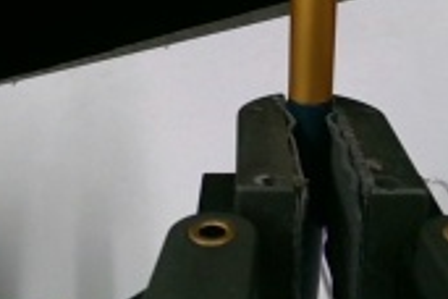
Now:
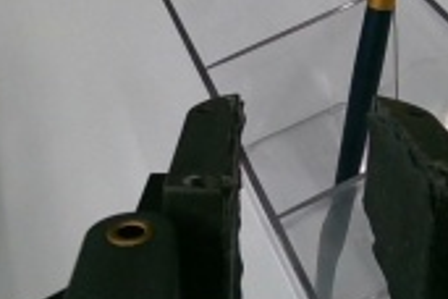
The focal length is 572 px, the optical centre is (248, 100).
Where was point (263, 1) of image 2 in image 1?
hidden
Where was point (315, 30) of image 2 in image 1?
hidden
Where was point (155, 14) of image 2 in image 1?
hidden
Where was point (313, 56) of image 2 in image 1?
out of view
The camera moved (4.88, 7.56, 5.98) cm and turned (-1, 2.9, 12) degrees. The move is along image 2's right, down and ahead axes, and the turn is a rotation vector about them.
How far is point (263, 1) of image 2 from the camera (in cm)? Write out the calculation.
Same point in image 1: hidden, so can't triangulate
Estimated depth ≈ 19.6 cm
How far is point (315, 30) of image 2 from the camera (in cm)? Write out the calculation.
Same point in image 1: hidden, so can't triangulate
Estimated depth ≈ 15.9 cm
